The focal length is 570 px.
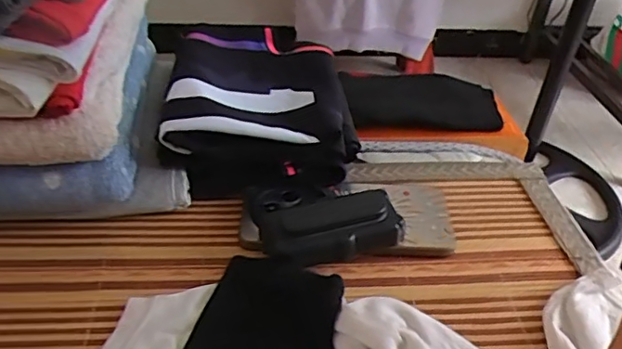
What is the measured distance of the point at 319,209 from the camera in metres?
0.443

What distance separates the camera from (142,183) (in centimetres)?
49.0

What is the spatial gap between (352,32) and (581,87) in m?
0.722

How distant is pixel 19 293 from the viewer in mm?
414

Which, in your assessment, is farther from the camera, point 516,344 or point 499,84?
point 499,84

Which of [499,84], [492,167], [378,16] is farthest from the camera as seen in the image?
[499,84]

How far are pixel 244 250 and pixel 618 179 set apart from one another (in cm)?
123.1

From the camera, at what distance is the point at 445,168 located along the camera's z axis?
1.785 feet

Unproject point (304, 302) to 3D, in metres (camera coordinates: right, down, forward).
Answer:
(-0.005, 0.088, 0.397)

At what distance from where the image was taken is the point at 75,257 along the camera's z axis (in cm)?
44.6

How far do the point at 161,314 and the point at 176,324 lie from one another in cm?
1.4

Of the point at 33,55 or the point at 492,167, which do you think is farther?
the point at 492,167

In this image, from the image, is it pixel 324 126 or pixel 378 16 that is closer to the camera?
pixel 324 126

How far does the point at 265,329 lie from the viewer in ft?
1.260

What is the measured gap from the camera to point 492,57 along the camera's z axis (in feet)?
6.276

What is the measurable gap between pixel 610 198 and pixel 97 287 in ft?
4.035

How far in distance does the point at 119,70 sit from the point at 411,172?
27.5 cm

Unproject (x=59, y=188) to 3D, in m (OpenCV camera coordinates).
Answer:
(-0.193, 0.011, 0.442)

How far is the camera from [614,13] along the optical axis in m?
1.638

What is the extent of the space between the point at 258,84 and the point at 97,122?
0.174 meters

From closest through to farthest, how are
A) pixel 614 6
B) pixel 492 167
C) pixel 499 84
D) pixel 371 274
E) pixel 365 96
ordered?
pixel 371 274, pixel 492 167, pixel 365 96, pixel 614 6, pixel 499 84

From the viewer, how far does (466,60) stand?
1.894 meters

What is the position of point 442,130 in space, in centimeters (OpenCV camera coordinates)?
(14.0, -4.7, 61.0)
